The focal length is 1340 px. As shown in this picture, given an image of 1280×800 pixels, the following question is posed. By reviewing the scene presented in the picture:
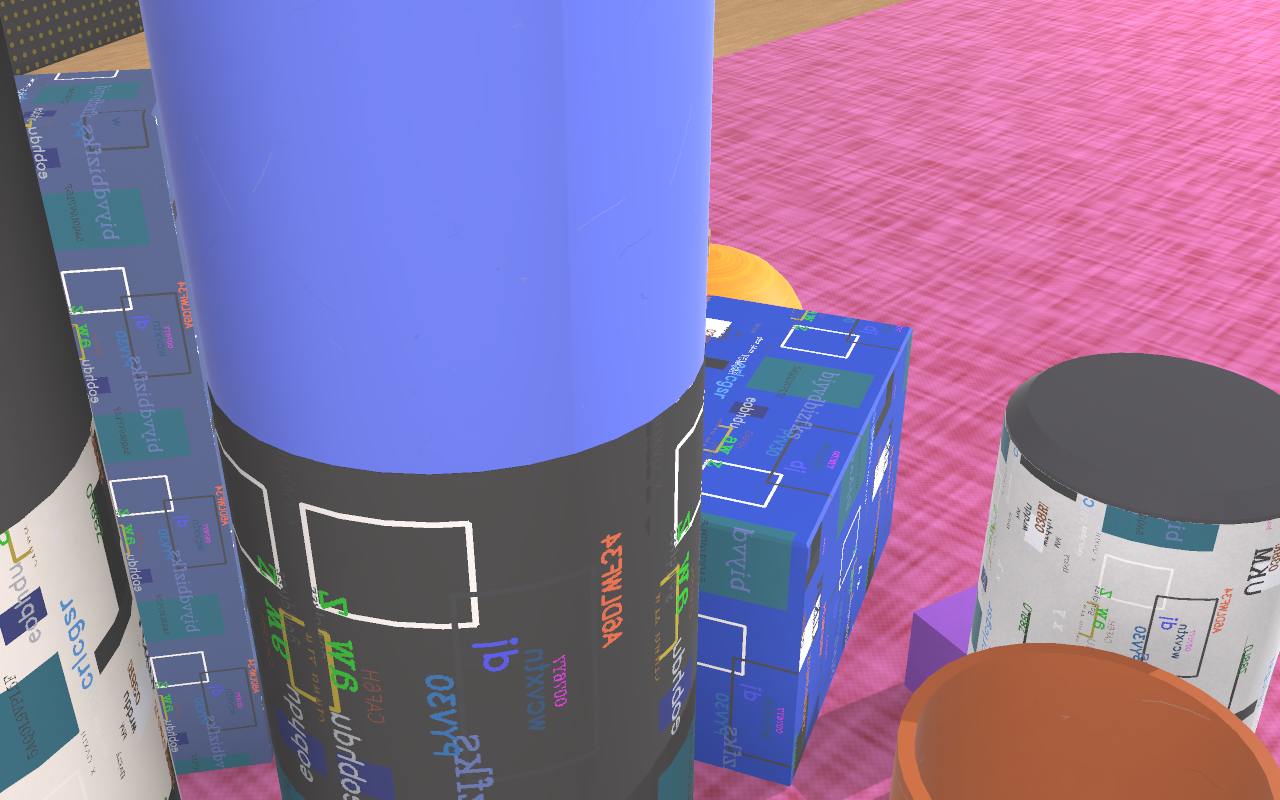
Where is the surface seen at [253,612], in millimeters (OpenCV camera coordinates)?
(-70, 38, 243)

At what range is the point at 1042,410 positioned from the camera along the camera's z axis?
0.286 metres

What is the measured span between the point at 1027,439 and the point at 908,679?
0.427ft

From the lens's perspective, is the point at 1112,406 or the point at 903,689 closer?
the point at 1112,406

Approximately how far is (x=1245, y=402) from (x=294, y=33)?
0.708 feet

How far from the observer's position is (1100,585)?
27.2cm

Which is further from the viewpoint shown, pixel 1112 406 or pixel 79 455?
pixel 1112 406

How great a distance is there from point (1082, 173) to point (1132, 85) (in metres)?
0.194

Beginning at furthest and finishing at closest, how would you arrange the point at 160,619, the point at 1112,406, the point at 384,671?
the point at 160,619
the point at 1112,406
the point at 384,671

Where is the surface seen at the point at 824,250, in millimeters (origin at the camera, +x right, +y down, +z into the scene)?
(92, -75, 670)

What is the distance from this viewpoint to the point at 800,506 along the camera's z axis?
331 millimetres

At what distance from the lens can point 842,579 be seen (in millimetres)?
375

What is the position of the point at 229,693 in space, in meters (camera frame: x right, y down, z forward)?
(-0.107, 0.076, 0.349)

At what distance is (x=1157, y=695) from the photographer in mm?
257

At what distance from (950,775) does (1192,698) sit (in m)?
0.050

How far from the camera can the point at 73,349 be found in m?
0.209

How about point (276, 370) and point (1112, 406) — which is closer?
point (276, 370)

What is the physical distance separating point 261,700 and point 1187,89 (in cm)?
78.7

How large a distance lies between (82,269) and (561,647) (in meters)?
0.141

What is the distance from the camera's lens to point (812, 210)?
28.22 inches

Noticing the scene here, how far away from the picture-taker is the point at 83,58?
434.8 cm

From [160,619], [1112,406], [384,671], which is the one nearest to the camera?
[384,671]

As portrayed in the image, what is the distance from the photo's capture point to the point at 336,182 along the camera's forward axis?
18.1 centimetres
